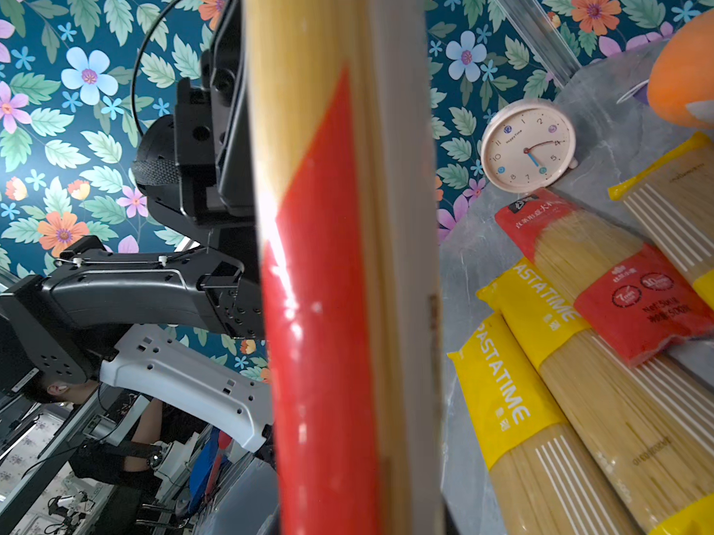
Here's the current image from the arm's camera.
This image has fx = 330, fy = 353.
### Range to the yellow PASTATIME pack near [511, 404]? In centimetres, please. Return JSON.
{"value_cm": 30.8}

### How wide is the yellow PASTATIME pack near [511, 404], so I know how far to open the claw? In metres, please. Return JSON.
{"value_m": 0.079}

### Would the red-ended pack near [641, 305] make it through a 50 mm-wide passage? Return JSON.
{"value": false}

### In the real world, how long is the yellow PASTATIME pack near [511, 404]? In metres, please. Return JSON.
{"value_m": 0.123}

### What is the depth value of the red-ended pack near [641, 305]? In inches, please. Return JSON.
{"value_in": 10.3}

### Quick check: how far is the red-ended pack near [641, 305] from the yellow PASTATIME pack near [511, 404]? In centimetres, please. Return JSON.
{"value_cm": 13.3}

